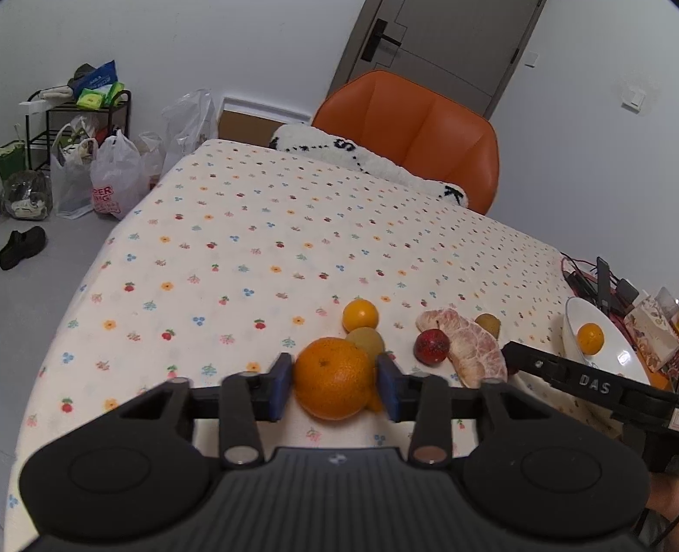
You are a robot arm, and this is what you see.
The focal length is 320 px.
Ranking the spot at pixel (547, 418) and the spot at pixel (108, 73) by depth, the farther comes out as the spot at pixel (108, 73).
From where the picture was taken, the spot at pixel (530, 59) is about 47.2 in away.
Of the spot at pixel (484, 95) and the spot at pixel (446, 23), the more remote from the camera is the spot at pixel (484, 95).
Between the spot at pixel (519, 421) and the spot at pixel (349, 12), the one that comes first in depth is the spot at pixel (519, 421).
